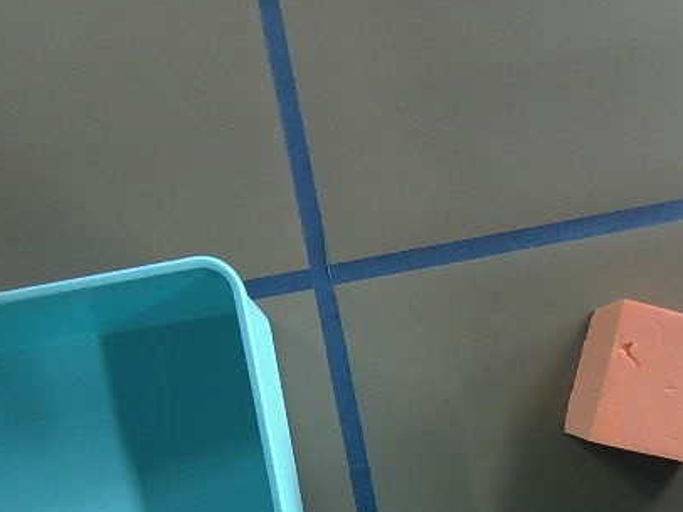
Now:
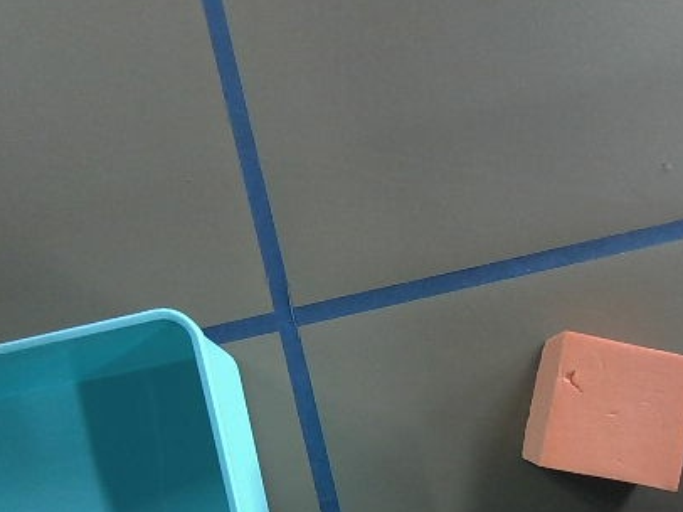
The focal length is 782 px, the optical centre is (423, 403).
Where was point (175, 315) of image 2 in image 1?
[216, 264]
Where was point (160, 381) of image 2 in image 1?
[187, 336]
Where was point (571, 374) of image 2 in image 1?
[627, 345]
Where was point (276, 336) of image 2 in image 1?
[311, 293]
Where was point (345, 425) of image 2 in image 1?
[380, 390]
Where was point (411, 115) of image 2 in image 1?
[463, 63]
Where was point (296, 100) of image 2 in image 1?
[342, 42]
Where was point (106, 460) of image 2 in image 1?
[128, 417]
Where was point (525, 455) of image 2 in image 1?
[569, 429]
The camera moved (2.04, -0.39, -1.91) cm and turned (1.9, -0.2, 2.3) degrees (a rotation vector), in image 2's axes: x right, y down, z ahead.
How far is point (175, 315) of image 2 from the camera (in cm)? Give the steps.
Same point in image 1: (216, 264)
Lens distortion: small
With the camera's turn undone = (216, 264) rotated by (-1.9, 0.2, -2.3) degrees = (215, 299)
Parallax in x = 215 - 175 = 40 px
Pixels from centre = 215 - 423 = -208 px
Depth = (focal length * move right - pixels from centre * move ahead) / parallax = (782 * 2.04 - (-208) * (-1.91)) / 40 = (1595.28 - 397.28) / 40 = 1198 / 40 = 29.9 cm
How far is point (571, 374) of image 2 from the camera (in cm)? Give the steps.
Same point in image 1: (627, 345)
Lens distortion: small
With the camera's turn undone = (627, 345) rotated by (-1.9, 0.2, -2.3) degrees = (628, 363)
Parallax in x = 628 - 571 = 57 px
Pixels from centre = 628 - 423 = 205 px
Depth = (focal length * move right - pixels from centre * move ahead) / parallax = (782 * 2.04 - 205 * (-1.91)) / 57 = (1595.28 - (-391.55)) / 57 = 1986.83 / 57 = 34.9 cm
